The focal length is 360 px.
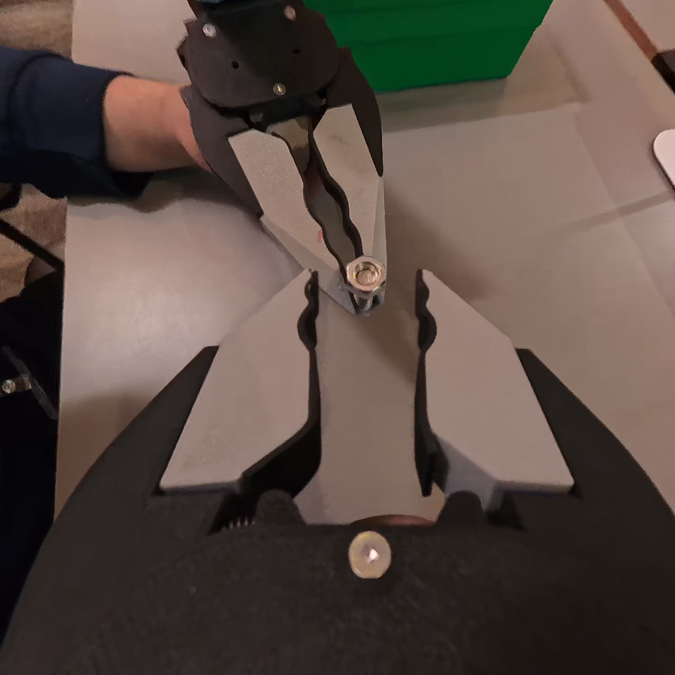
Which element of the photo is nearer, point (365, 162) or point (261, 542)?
point (261, 542)

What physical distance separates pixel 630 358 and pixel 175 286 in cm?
34.0

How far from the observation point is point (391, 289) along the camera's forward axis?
0.27m

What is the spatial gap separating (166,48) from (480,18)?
0.30 m

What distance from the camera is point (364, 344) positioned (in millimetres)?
258

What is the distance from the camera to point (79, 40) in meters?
0.35

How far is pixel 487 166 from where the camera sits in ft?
0.98

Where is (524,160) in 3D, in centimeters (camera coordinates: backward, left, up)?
(-30.1, -17.3, 16.2)

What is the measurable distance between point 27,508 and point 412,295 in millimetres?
353

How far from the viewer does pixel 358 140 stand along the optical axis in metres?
0.17

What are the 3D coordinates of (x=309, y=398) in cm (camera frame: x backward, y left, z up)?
(-8.1, 0.5, -1.3)

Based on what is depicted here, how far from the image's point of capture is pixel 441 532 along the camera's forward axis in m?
0.05

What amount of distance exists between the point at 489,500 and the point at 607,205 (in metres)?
0.34

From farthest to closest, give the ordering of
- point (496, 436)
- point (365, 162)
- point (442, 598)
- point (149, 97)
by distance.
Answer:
point (149, 97) → point (365, 162) → point (496, 436) → point (442, 598)

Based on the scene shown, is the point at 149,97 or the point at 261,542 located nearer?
the point at 261,542

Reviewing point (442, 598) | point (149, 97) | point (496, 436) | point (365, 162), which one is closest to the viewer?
point (442, 598)

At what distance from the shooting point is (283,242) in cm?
17.3

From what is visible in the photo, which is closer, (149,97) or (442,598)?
(442,598)

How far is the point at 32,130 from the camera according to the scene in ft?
0.85

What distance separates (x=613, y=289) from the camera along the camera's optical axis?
0.862ft

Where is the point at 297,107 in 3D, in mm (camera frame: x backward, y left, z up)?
(-178, 19, 119)

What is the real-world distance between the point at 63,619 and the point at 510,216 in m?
0.33
